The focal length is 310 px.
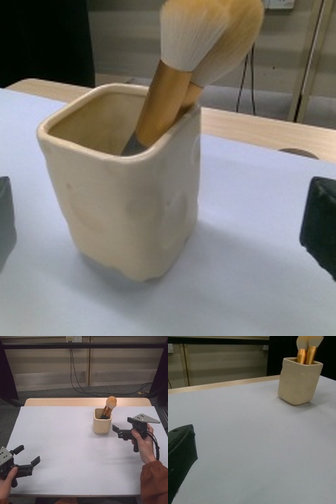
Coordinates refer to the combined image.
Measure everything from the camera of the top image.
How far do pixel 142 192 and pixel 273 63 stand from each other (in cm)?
136.3

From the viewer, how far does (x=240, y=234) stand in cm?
24.6

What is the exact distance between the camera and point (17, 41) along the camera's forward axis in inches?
38.93

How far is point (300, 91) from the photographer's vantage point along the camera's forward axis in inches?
54.69

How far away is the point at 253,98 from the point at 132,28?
0.683 m

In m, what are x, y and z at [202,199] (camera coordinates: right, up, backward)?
(0.029, -0.028, -0.278)

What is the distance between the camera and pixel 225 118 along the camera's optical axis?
43.7cm

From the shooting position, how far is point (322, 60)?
1290 millimetres

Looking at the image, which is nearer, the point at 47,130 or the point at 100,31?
the point at 47,130

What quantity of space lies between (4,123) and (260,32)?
1182 millimetres

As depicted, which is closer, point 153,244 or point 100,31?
point 153,244

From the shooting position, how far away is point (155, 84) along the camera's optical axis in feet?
0.528

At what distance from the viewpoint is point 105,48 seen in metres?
1.618

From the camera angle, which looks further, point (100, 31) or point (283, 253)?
point (100, 31)

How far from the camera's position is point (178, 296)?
0.670 feet

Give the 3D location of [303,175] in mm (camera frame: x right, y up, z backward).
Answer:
(124, -7, -301)

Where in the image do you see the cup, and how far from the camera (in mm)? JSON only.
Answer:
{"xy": [126, 195], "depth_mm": 155}

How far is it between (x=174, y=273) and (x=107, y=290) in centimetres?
4.9
